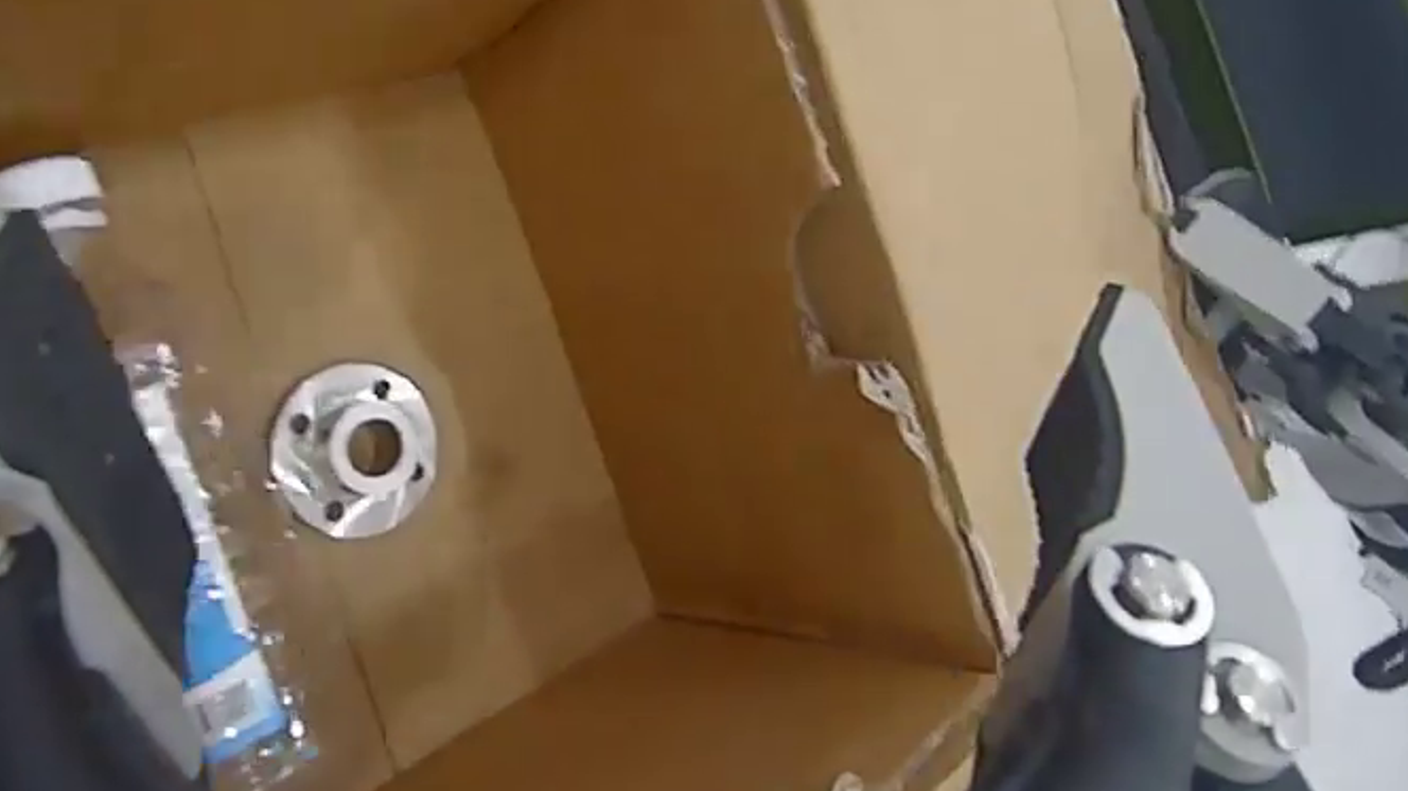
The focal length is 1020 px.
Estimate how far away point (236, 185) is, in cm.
33.6
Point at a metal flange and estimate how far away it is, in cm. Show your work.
Position in the image: (348, 448)
Opposite edges: (353, 363), (353, 539)
Apparent size = 539 - 363 = 176 px
True size: about 5.6 cm
Distance from the camera = focal length * true size / apparent size = 1020 * 5.6 / 176 = 32.5 cm
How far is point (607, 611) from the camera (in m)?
0.378
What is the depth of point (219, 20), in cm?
24.5
